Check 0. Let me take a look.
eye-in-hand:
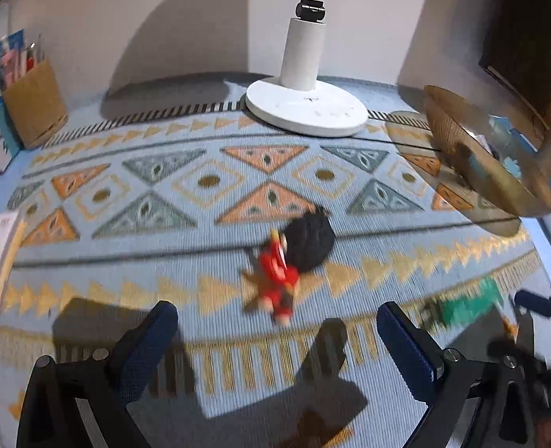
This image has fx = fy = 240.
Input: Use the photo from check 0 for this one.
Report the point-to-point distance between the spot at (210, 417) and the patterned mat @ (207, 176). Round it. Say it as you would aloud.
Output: Seventeen centimetres.
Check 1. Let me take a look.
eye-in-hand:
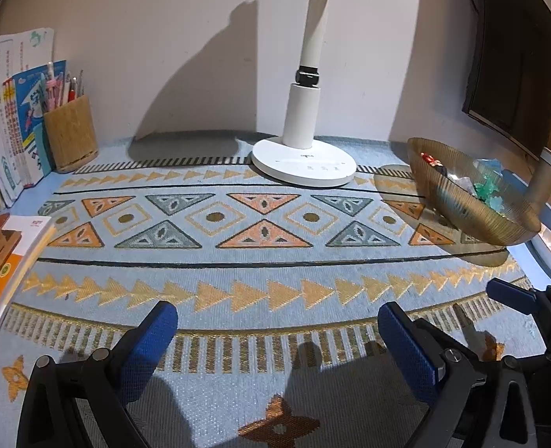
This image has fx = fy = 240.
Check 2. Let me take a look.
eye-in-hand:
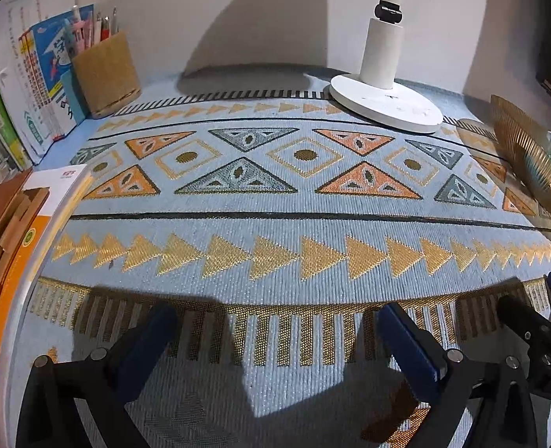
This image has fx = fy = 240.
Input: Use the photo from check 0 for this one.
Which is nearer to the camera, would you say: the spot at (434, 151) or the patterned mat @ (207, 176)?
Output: The patterned mat @ (207, 176).
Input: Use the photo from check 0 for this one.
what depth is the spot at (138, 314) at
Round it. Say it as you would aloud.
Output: Twelve centimetres.
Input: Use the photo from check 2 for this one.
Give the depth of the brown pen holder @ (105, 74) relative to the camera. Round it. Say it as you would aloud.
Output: Twenty-three centimetres.
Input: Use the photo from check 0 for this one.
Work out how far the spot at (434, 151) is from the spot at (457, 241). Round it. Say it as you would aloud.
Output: Sixteen centimetres.
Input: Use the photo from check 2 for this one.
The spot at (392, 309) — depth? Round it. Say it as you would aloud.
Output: Nine centimetres.
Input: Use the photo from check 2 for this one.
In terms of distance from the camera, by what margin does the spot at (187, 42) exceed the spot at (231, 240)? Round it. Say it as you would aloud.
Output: Fifteen centimetres.
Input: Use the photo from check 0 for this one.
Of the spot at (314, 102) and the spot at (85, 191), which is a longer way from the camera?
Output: The spot at (314, 102).
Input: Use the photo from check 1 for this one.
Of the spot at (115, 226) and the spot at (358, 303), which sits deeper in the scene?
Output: The spot at (115, 226).
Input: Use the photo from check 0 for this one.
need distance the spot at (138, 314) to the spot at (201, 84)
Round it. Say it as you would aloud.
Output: Thirty-two centimetres.
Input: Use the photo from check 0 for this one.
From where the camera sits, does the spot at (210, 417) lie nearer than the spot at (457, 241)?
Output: Yes.
